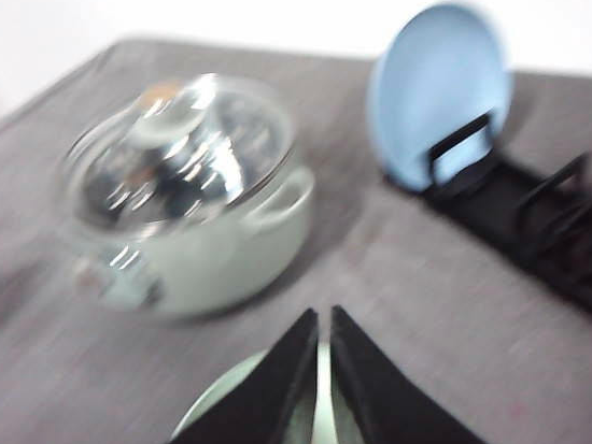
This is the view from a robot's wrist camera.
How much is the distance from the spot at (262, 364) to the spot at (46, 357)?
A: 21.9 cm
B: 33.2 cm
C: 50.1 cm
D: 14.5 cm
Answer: C: 50.1 cm
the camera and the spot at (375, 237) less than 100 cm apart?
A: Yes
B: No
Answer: A: Yes
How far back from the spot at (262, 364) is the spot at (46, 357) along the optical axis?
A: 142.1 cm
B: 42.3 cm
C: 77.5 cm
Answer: B: 42.3 cm
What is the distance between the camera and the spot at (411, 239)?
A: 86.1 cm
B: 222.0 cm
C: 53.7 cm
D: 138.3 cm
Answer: C: 53.7 cm
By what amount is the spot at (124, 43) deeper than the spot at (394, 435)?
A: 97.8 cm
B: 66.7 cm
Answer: A: 97.8 cm
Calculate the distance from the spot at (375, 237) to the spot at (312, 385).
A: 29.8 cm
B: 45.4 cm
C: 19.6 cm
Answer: B: 45.4 cm
